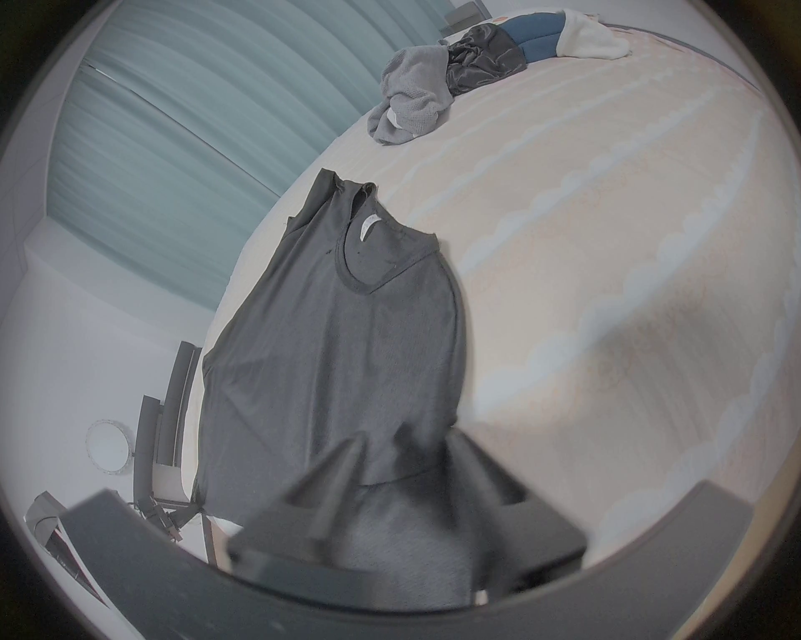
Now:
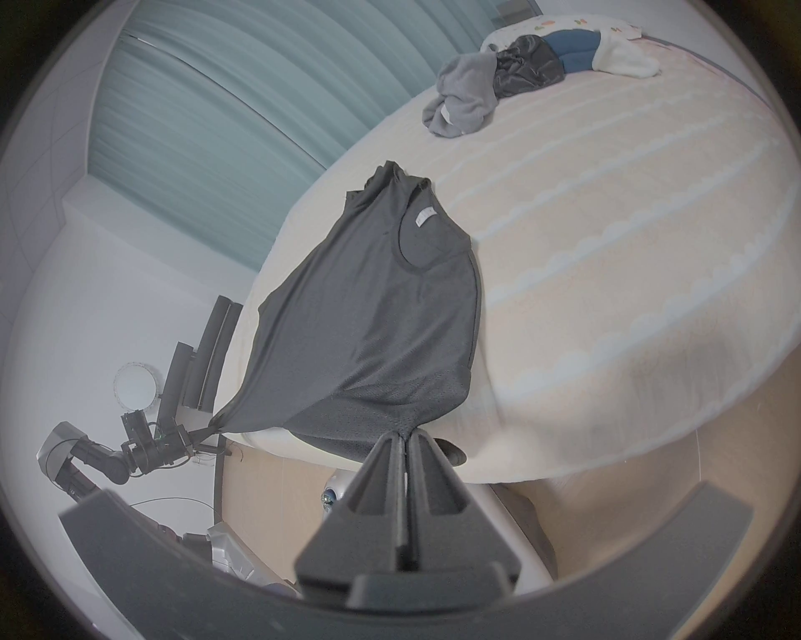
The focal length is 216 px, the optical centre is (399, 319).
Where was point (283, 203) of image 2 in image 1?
[239, 238]
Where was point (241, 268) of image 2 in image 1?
[202, 310]
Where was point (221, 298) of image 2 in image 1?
[184, 344]
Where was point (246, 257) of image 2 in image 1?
[206, 297]
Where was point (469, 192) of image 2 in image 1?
[430, 203]
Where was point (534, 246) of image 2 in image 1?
[553, 284]
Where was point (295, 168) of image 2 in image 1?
[248, 201]
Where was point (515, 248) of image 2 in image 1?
[520, 290]
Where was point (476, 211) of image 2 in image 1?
[443, 231]
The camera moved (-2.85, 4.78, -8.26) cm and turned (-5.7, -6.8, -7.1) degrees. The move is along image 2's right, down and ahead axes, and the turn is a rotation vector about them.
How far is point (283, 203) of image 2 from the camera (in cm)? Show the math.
Match in image 1: (239, 238)
Lens distortion: too large to triangulate
Estimated depth ~ 163.0 cm
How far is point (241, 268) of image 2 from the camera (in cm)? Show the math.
Match in image 1: (202, 310)
Lens distortion: too large to triangulate
Estimated depth ~ 225.3 cm
